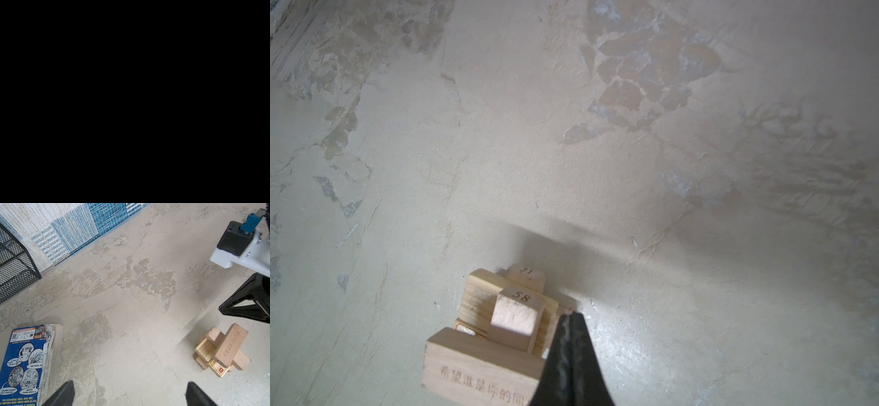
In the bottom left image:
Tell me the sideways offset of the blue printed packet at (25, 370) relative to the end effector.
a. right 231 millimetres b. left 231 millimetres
b. left 231 millimetres
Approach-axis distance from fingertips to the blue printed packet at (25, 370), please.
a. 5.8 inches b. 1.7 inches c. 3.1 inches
a. 5.8 inches
